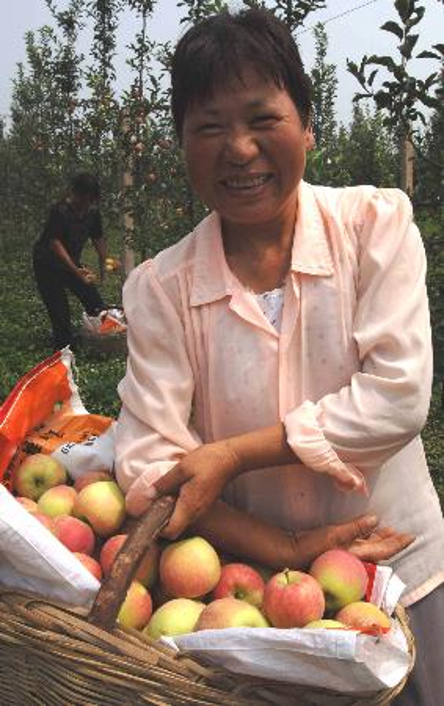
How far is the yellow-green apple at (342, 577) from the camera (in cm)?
120.8
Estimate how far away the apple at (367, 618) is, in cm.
115.3
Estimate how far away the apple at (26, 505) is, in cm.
149.5
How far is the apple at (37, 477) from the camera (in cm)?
162.0
